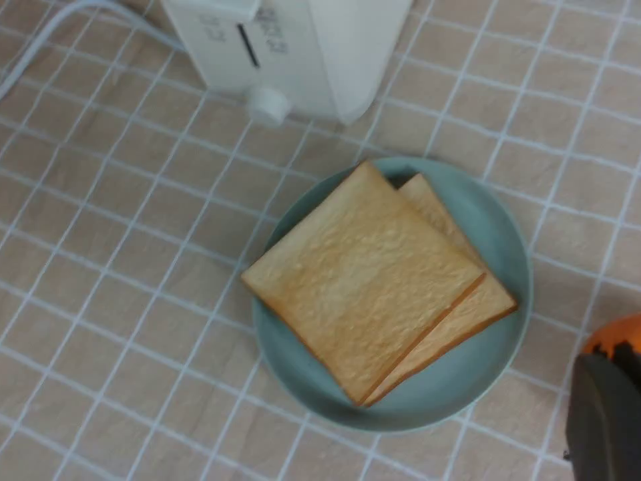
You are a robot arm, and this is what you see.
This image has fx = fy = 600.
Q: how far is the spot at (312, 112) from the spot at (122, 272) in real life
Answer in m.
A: 0.189 m.
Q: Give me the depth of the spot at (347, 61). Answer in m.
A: 0.391 m.
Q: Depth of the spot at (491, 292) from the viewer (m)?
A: 0.382 m.
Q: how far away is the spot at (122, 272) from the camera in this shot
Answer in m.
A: 0.477 m.
